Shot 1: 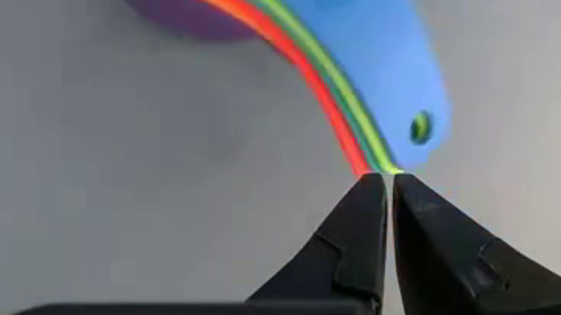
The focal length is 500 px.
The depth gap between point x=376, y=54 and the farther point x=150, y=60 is 39 mm.
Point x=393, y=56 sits 147 mm from the camera.
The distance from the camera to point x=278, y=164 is 197 mm.
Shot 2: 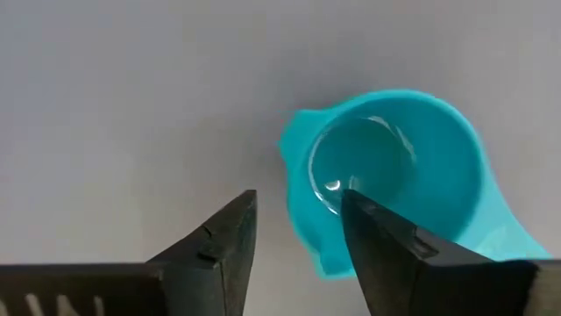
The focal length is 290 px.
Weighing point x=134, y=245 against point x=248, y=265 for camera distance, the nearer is point x=248, y=265.
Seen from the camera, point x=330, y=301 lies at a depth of 170 mm.
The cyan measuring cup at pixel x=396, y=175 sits 141 mm from the camera.
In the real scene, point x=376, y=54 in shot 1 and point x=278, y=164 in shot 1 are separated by 69 mm, point to point.
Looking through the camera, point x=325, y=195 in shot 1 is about 204 mm away.
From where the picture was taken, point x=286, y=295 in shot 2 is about 168 mm away.
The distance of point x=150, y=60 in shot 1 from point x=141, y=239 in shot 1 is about 62 mm.
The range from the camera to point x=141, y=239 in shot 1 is 179 mm.
